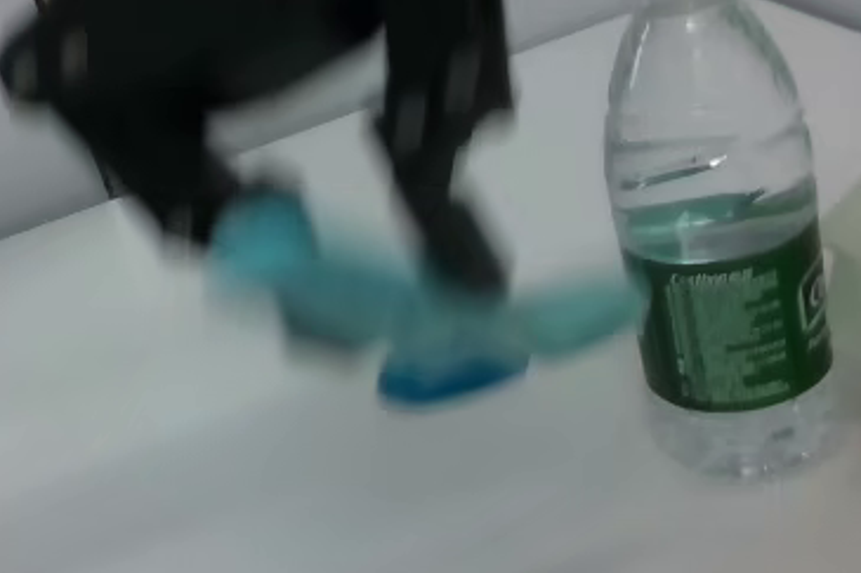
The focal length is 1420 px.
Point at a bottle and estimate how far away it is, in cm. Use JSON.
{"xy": [706, 137], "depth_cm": 41.0}
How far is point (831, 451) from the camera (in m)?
0.461
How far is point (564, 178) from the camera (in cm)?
69.5
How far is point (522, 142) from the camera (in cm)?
74.7
